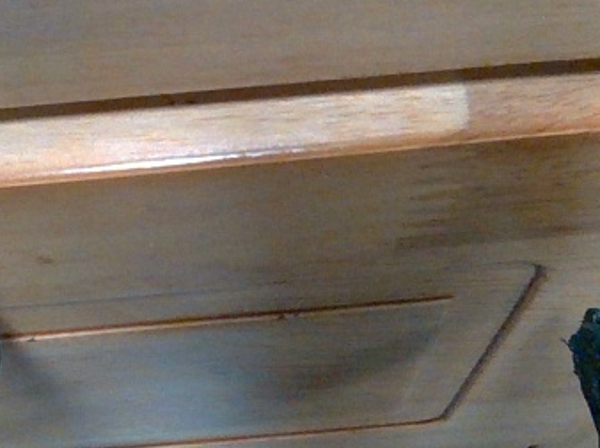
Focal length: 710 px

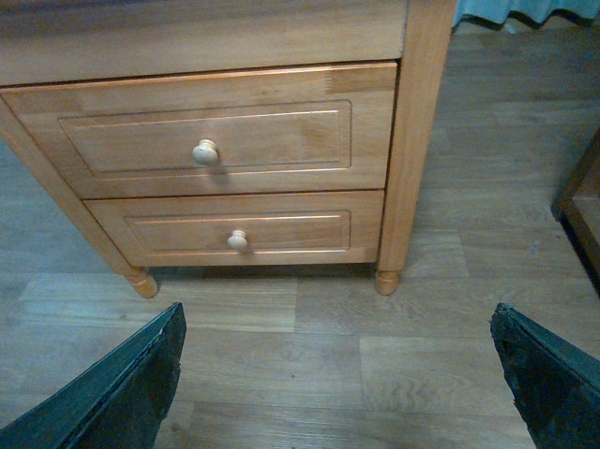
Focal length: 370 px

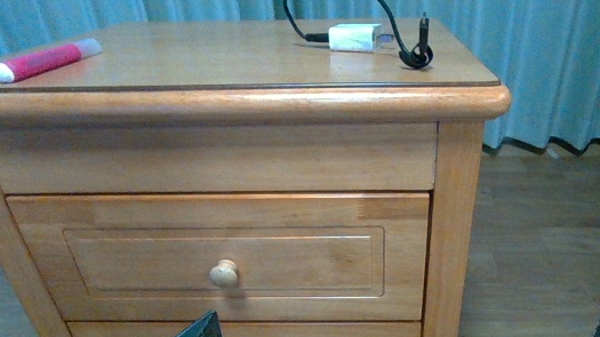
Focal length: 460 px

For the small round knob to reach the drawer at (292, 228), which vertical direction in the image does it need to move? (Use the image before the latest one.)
Down
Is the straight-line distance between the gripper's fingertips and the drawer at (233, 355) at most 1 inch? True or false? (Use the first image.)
True
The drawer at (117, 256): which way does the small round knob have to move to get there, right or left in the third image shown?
Left
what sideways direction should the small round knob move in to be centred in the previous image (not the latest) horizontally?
Right
